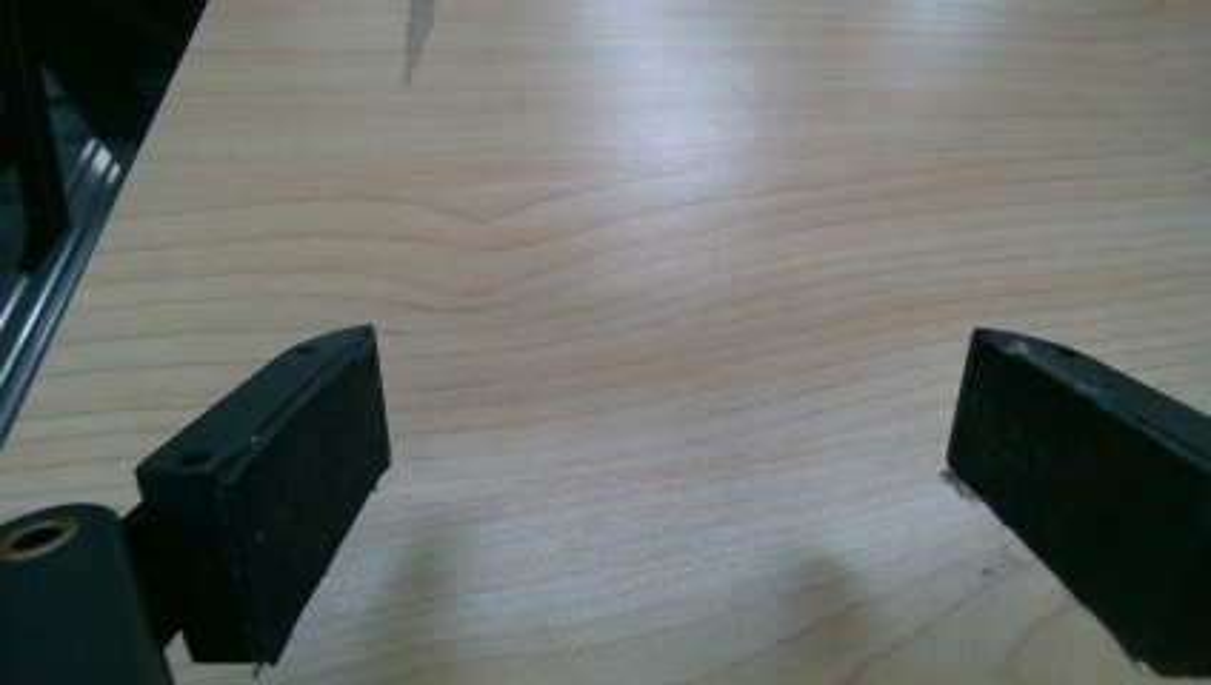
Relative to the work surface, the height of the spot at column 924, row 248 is 0.0 cm.
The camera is 11.1 cm above the work surface.
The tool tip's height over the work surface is 1.5 cm.
